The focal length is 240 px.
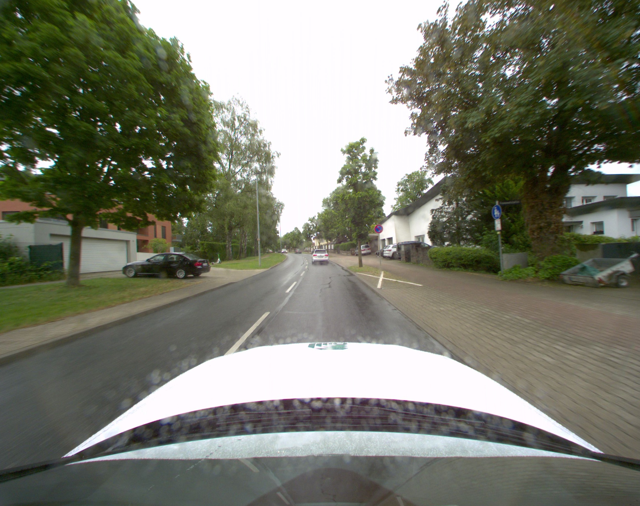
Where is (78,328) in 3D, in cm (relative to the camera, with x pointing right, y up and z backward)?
(-476, -146, -463)

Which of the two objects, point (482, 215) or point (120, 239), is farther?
point (120, 239)

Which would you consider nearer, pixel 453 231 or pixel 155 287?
pixel 155 287

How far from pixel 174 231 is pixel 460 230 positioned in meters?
55.9

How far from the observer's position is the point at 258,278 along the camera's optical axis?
13298 mm

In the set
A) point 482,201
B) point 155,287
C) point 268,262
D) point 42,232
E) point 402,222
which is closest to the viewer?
point 155,287

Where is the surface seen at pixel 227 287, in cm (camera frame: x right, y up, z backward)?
(-421, -154, -1036)

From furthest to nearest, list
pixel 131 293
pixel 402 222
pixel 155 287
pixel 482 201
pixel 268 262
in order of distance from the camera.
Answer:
pixel 402 222 → pixel 268 262 → pixel 482 201 → pixel 155 287 → pixel 131 293

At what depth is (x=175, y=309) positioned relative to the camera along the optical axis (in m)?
6.40

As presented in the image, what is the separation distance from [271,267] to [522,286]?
1739 centimetres

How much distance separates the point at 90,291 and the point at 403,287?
1130cm

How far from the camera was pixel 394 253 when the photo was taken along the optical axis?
25.9 meters

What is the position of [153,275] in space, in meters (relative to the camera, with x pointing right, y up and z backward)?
(-9.77, -1.37, -13.69)

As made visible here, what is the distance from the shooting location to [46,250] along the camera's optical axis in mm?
12267

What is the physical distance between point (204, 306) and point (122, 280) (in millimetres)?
7700

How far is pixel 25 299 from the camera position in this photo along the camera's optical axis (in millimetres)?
6948

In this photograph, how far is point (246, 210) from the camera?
24.9m

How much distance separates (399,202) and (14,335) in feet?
195

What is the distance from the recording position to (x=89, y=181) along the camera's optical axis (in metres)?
7.36

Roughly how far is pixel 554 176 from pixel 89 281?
19175mm

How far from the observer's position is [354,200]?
771 inches

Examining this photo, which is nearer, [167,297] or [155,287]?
[167,297]

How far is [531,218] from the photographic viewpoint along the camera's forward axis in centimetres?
987
